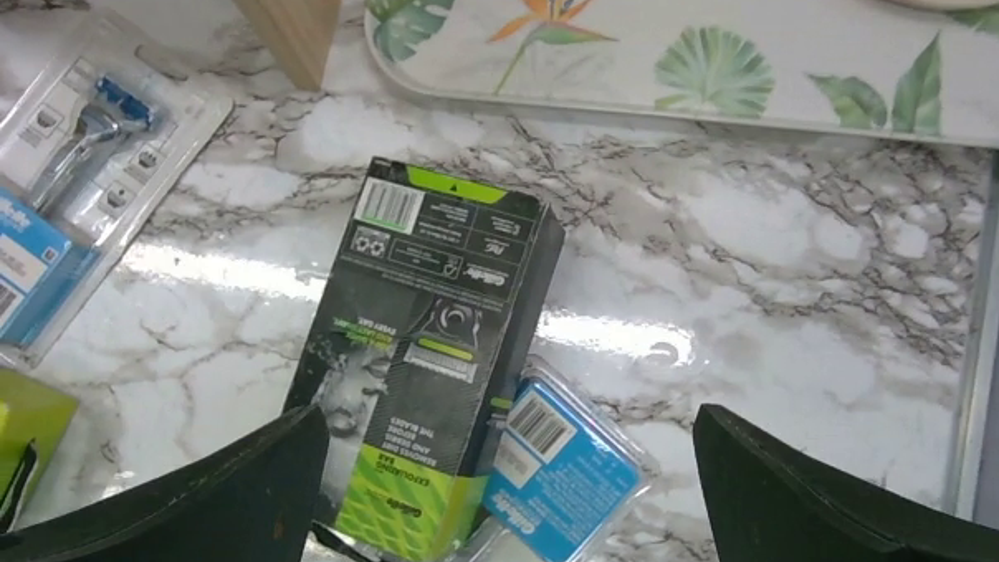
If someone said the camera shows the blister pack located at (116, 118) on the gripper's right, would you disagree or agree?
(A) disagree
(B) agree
(A) disagree
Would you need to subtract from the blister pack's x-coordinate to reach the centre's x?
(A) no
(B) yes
(A) no
